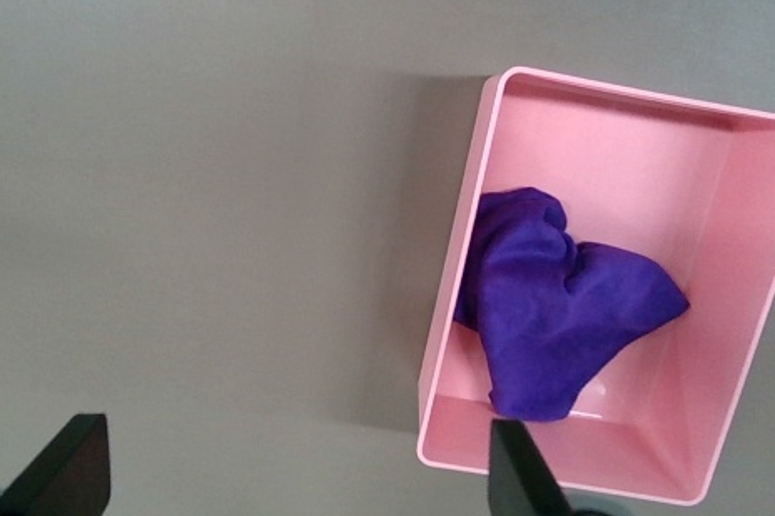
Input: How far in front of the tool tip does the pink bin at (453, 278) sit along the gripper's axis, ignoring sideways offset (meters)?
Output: around 0.331 meters
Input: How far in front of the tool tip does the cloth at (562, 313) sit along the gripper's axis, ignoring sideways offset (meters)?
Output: around 0.378 meters
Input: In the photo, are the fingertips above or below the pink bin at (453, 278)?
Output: below
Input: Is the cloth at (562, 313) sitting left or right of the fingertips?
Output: right
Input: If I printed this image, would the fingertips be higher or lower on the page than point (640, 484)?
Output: higher
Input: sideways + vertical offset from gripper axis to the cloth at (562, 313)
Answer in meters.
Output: right: 0.197 meters, then down: 0.084 meters
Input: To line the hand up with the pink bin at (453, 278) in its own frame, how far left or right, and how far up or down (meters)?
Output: right: 0.095 meters, then down: 0.042 meters
